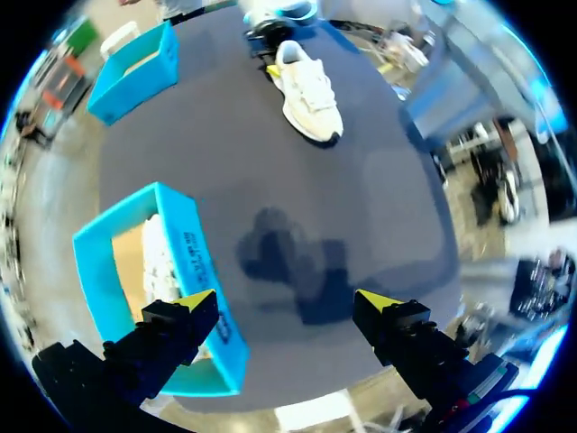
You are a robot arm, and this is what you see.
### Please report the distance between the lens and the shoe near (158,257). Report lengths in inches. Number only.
11.1

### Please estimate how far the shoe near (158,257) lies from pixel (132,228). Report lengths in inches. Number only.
6.6

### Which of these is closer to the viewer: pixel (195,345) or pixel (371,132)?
pixel (195,345)

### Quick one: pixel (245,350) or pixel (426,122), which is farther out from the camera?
pixel (426,122)

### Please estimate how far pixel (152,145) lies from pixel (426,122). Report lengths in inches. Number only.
41.6

